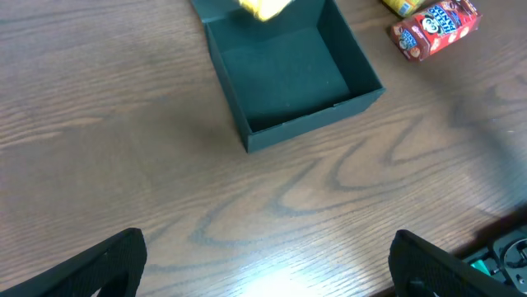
### Relative to my fingertips, how far to the side is the dark teal-black square cardboard container near 300,82, in millimeters? Answer in JSON. Use signs: + is left.
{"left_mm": -58}

### How far forward, along the gripper's axis, is the dark teal-black square cardboard container near 300,82 from the tips of the jaws, in millimeters? Answer in JSON.
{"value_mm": 378}

